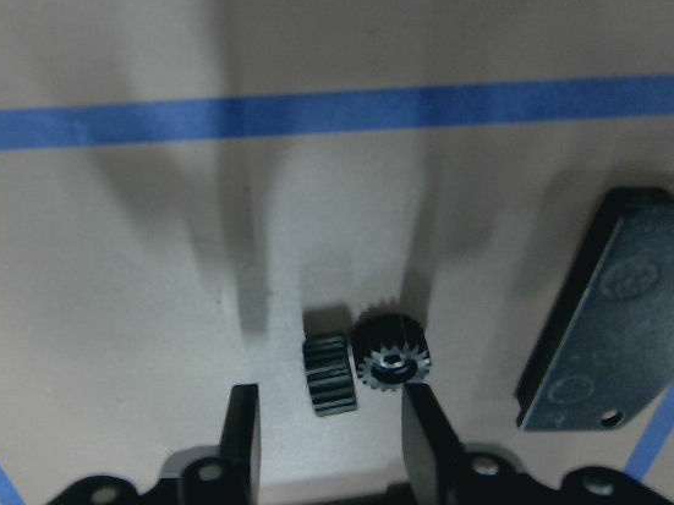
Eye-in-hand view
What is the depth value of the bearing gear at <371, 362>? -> It's 158 millimetres away.
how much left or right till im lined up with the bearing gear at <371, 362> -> Maybe 11 millimetres right.
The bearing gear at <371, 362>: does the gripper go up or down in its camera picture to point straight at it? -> Up from the camera's view.
